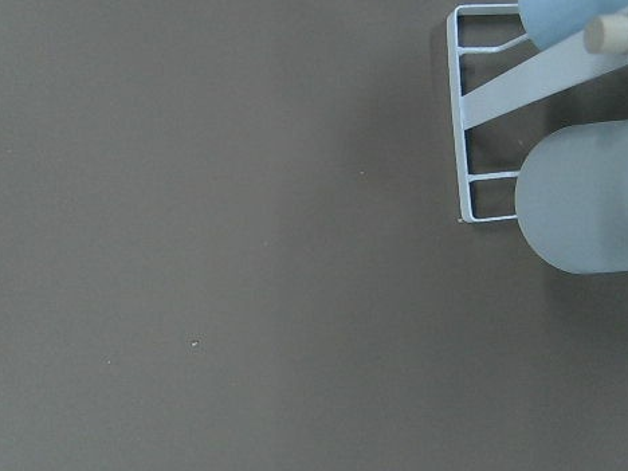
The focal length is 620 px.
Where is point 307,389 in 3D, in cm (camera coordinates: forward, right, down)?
(38.3, -0.4, 9.5)

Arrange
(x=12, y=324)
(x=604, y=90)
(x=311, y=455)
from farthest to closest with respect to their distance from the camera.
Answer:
1. (x=604, y=90)
2. (x=311, y=455)
3. (x=12, y=324)

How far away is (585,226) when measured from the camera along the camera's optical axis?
0.274 meters

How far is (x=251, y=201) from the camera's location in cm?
37.8

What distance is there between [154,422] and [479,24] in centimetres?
31.7

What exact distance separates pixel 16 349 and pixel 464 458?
283 mm

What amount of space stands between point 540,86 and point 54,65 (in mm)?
267

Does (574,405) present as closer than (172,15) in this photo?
No

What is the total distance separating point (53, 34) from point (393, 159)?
0.215 m

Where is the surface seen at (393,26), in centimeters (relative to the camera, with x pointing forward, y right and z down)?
(39.0, 4.9, -12.9)

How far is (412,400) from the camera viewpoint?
0.392 meters

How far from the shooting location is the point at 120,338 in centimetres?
36.8

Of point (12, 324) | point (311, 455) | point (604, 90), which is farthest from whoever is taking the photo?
point (604, 90)

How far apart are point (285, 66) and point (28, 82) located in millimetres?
150

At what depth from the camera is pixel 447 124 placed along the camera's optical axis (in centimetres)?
39.5

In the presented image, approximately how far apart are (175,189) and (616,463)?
0.334 metres

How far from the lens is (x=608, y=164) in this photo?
0.259m

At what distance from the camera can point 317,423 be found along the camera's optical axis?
384mm

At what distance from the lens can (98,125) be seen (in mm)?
366

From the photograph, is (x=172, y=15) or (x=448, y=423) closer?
(x=172, y=15)

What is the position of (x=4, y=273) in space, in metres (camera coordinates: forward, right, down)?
(0.358, -0.181, 0.022)

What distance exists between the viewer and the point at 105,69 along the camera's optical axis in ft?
1.201
